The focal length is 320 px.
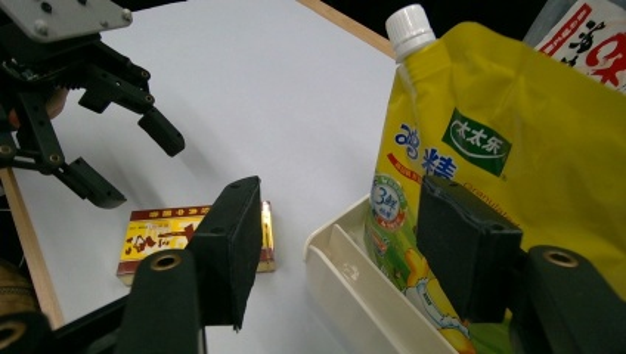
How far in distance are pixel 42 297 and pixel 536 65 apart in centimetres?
34.9

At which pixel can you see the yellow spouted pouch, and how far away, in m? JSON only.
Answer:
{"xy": [510, 148], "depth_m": 0.131}

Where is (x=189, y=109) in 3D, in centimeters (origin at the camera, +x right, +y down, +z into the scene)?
(-15.4, -8.5, 40.3)

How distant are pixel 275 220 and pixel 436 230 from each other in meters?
0.233

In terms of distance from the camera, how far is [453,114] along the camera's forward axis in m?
0.151

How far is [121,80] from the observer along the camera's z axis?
0.808ft

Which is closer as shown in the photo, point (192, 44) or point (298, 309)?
point (298, 309)

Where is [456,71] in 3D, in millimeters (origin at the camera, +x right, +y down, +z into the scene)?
(65, -47, 143)

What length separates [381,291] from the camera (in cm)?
22.3

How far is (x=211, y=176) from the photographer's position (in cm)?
33.8

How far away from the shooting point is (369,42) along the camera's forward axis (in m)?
0.569

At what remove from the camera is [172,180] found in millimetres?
330

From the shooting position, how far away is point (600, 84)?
99mm

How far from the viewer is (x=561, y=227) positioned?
0.123 m

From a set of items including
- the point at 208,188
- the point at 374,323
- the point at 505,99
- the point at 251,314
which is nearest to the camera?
the point at 505,99

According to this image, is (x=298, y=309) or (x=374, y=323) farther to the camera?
(x=298, y=309)

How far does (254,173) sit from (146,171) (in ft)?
0.367

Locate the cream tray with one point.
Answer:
(355, 283)

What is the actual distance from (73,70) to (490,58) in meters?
0.257
